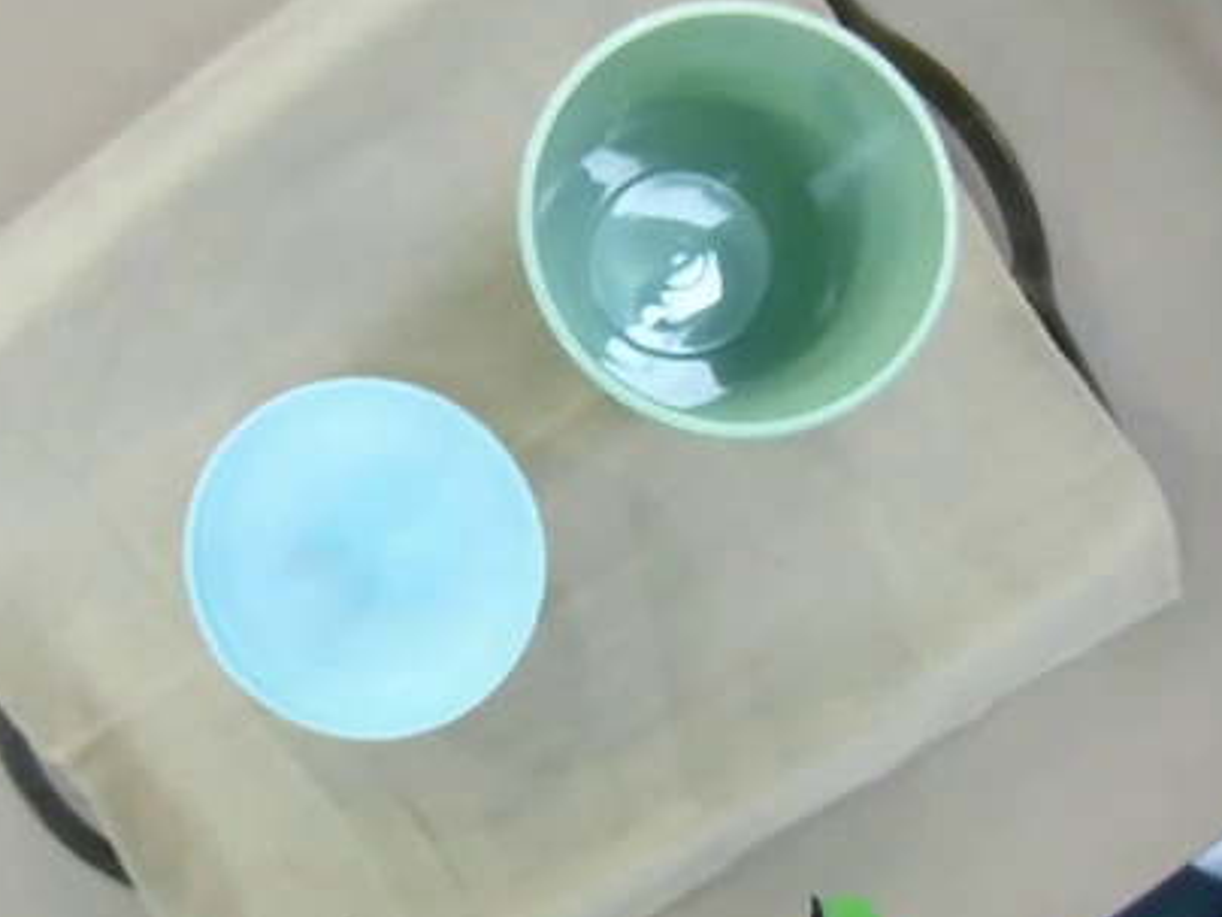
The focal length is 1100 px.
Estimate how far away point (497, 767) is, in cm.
38.4
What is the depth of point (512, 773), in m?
0.39
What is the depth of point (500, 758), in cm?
38.3
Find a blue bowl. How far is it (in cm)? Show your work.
Pixel: (367, 555)
Opposite edges: (365, 379), (365, 739)
Apparent size = 739 − 379 = 360 px
Real size ≈ 11.2 cm
Distance = focal length × real size / apparent size = 1100 × 11.2 / 360 = 34.2 cm
